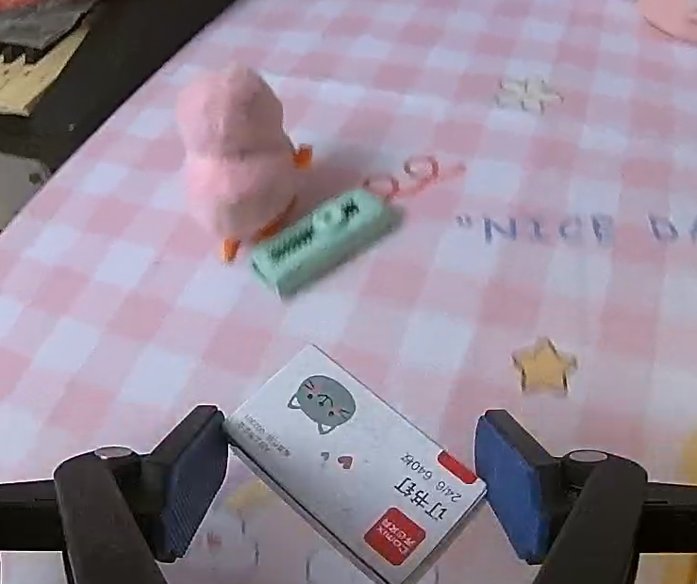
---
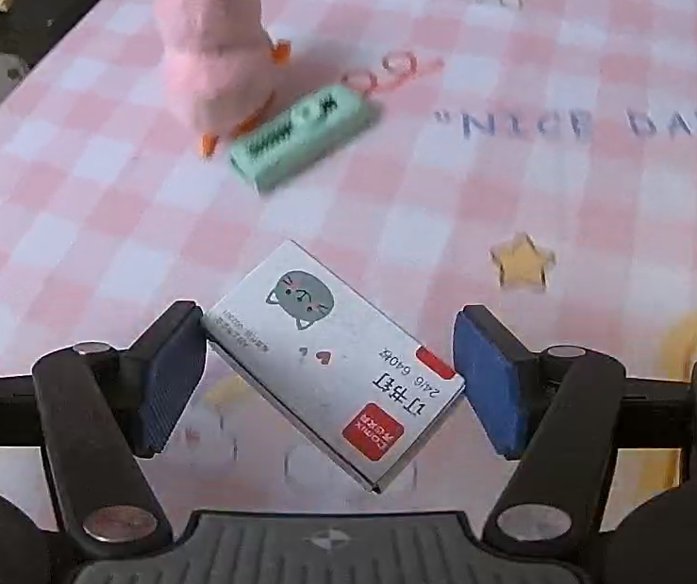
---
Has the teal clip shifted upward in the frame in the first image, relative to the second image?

no

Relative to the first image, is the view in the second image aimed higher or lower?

lower

